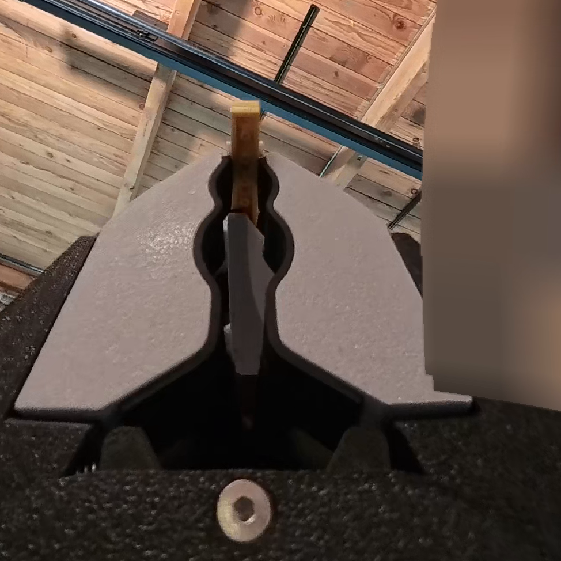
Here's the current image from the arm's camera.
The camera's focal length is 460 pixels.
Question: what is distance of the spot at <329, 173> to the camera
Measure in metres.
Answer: The depth is 3.014 metres.

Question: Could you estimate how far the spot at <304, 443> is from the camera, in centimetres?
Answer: It's roughly 15.4 centimetres from the lens.

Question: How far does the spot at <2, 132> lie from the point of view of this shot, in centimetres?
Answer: Estimated at 317.5 centimetres.

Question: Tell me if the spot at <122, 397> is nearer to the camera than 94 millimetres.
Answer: Yes

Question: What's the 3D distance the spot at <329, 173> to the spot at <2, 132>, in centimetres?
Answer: Just about 244.7 centimetres.

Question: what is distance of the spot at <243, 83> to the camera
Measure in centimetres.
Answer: Around 227.5 centimetres.

